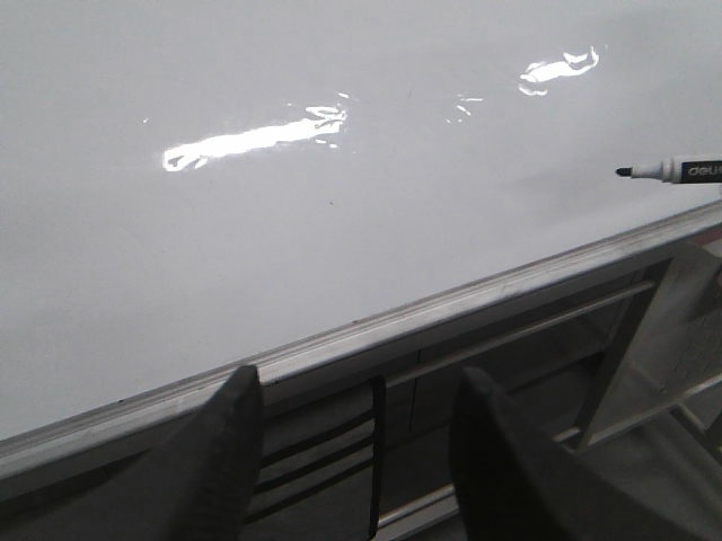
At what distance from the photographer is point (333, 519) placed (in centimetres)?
54.9

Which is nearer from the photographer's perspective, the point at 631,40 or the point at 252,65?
the point at 252,65

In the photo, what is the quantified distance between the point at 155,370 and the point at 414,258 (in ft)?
0.540

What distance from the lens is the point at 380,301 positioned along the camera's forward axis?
0.347 metres

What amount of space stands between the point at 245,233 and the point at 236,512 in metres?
0.229

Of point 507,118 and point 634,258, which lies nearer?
point 507,118

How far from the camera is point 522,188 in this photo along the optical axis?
0.374 m

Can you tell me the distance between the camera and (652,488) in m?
1.072

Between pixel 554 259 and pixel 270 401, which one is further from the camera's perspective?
pixel 554 259

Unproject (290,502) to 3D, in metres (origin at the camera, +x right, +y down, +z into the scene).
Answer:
(-0.061, 0.219, 0.483)

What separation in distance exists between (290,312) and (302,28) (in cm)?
16.1

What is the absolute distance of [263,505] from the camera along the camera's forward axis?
0.466 meters

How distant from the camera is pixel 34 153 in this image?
27.1 cm

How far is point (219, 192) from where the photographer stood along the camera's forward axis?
0.303 meters

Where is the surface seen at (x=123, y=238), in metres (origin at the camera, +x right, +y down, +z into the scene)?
(-0.123, -0.005, 0.289)

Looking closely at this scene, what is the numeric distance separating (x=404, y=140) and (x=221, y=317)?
0.494ft

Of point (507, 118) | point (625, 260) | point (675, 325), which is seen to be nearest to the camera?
point (507, 118)

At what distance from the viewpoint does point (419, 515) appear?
670 mm

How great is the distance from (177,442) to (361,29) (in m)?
0.288

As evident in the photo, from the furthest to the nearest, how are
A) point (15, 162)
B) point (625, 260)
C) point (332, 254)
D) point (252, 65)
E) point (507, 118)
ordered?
1. point (625, 260)
2. point (507, 118)
3. point (332, 254)
4. point (252, 65)
5. point (15, 162)

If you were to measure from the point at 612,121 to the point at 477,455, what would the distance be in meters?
0.354

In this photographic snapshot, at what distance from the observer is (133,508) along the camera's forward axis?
0.210ft

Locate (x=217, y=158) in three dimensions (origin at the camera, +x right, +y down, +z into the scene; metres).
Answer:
(-0.078, -0.048, 0.301)
